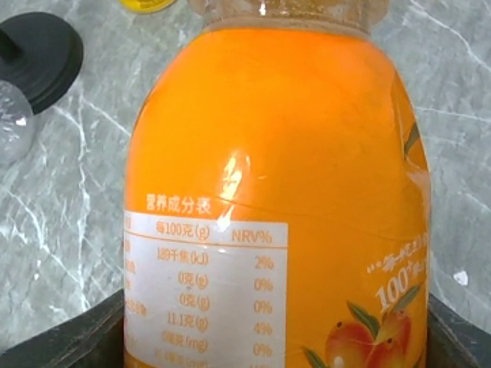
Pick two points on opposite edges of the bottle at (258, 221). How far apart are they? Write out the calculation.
Actual size ≈ 5.4 cm
Edge pixels: (125, 221), (427, 221)
Apparent size = 427 - 125 = 302 px
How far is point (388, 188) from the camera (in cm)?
8.8
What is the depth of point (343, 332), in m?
0.085
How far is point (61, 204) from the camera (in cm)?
41.4
